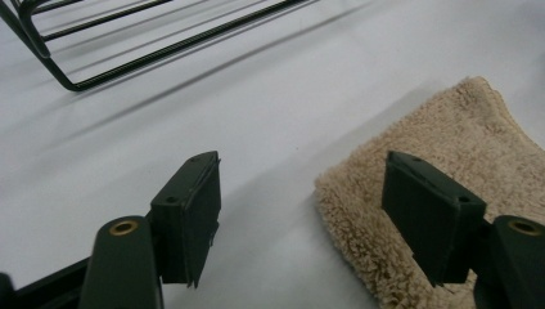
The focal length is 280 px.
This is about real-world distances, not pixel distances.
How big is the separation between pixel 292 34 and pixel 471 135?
4.79 inches

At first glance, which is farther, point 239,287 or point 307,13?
point 307,13

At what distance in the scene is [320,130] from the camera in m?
0.15

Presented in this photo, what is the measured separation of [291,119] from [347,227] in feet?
0.22

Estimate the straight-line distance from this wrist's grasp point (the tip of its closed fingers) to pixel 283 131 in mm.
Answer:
42

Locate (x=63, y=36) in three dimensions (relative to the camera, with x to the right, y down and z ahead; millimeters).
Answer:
(-120, -68, 159)

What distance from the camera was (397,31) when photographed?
0.20 m

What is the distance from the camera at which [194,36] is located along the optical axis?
0.17m

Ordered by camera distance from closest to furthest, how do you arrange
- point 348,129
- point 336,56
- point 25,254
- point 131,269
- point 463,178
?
1. point 131,269
2. point 25,254
3. point 463,178
4. point 348,129
5. point 336,56

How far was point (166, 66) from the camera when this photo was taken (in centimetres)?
15.9

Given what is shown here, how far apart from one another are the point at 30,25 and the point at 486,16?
0.29 metres

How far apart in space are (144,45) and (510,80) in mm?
244

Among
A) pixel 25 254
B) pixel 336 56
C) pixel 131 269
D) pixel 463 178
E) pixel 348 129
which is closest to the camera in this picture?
pixel 131 269

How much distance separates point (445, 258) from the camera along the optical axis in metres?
0.07

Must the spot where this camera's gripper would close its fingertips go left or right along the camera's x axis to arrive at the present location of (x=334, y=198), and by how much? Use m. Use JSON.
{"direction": "right", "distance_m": 0.018}

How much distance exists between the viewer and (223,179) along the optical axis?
13.4 cm

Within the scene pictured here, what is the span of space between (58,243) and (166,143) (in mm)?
60

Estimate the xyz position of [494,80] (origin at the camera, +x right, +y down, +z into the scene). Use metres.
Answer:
(0.153, -0.051, 0.191)

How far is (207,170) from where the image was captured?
0.286ft

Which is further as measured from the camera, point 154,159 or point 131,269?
point 154,159

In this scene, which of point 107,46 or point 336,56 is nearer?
point 107,46

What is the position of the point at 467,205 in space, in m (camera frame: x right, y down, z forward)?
(0.044, 0.011, 0.063)

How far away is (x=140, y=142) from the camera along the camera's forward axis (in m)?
0.14

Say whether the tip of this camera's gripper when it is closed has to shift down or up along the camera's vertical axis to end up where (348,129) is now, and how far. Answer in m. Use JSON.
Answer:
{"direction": "up", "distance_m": 0.022}

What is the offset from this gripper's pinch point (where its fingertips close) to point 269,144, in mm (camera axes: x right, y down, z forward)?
(-11, -13, 32)

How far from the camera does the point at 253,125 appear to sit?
149 mm

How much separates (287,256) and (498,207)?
95mm
